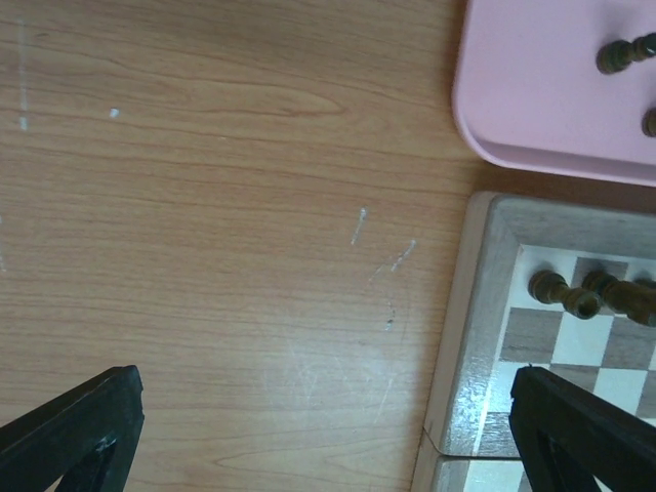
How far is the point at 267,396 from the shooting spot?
0.736 feet

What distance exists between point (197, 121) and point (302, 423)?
174 mm

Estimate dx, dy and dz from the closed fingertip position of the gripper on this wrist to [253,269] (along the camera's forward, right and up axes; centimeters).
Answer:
(11.3, -3.7, 2.3)

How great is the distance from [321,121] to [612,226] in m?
0.157

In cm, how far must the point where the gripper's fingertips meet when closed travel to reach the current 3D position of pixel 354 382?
14.2

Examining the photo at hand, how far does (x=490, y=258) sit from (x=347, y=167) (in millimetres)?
84

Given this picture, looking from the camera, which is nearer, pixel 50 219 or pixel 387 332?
pixel 50 219

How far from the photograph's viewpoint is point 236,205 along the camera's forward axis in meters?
0.201

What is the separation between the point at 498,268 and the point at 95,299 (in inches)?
7.99

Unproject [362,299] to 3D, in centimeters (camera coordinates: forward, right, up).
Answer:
(22.0, 2.1, -2.8)

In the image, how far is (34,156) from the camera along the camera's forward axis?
184mm

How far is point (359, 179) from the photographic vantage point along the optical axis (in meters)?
0.206

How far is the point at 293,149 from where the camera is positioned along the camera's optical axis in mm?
199

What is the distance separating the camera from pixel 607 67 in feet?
0.663

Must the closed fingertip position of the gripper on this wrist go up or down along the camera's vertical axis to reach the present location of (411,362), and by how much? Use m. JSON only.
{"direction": "down", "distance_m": 0.032}

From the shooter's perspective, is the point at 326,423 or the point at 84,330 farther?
the point at 326,423

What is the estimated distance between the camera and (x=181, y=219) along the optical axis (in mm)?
199

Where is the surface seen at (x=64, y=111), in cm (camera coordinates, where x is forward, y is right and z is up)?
(18.2, -12.0, 6.3)

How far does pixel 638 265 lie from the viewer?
0.209 meters

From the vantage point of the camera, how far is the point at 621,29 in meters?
0.203

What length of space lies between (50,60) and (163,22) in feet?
0.174

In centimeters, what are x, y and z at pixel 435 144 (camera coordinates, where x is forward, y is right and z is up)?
(20.7, 5.7, 5.4)

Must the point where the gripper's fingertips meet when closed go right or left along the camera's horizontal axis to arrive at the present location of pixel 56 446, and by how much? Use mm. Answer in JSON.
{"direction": "left", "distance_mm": 46}

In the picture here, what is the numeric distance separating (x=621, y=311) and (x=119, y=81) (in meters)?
0.257

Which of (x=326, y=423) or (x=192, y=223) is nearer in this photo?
(x=192, y=223)
